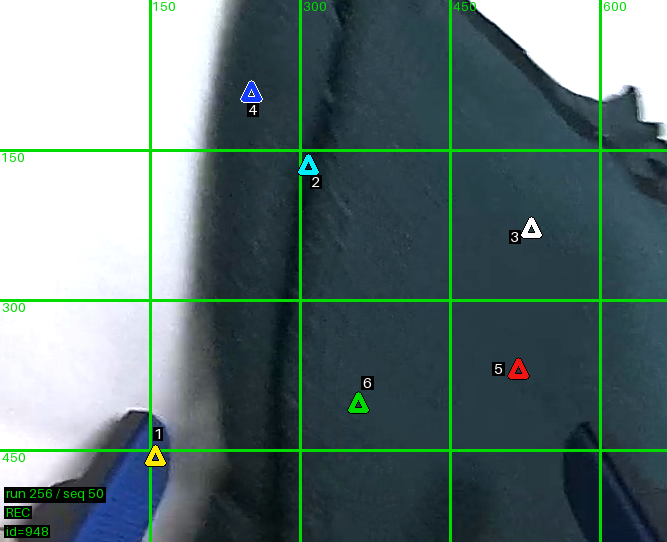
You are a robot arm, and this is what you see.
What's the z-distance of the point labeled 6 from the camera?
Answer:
12.0 cm.
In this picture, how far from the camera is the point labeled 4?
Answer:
13.1 cm.
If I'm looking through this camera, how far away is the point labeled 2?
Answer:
13.4 cm.
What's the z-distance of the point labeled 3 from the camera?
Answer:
17.7 cm.
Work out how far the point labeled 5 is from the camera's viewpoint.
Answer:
15.4 cm.
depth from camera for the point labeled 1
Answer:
9.9 cm.
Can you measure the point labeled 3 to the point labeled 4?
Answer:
9.4 cm.
